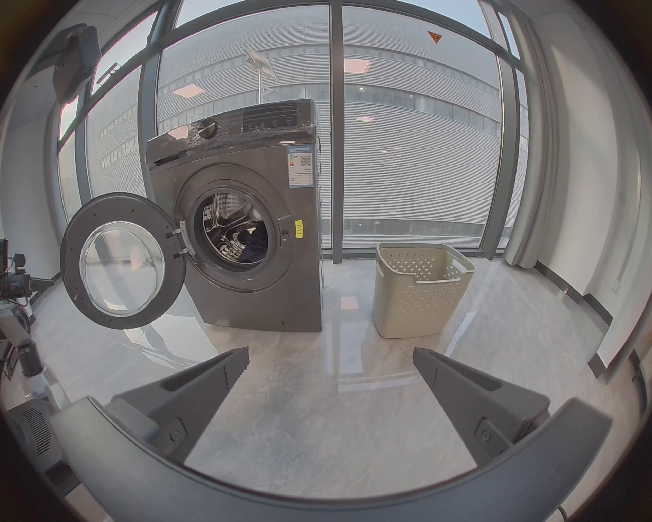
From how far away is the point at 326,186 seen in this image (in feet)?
3.66

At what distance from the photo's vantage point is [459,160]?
1040 mm

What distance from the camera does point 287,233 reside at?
0.53m

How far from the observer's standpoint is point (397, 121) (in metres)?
0.92

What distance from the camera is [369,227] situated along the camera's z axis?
4.363ft

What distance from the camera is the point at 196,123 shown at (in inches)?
13.84

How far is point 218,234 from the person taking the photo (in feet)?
2.47

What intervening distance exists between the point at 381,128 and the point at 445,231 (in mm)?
1015

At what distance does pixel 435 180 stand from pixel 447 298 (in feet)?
3.25

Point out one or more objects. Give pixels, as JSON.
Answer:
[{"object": "windows", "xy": [422, 136]}]

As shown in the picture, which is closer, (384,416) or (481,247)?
(384,416)

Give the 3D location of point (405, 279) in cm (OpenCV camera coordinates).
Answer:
(25.4, 6.2, 54.3)

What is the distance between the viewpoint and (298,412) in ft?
1.49

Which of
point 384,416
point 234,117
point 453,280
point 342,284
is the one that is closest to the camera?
point 234,117

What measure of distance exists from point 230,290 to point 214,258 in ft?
0.46

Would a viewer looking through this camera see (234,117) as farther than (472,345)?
No

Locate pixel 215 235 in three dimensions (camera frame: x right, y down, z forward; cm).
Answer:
(-52.0, -11.5, 73.1)

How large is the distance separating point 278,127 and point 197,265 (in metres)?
0.57
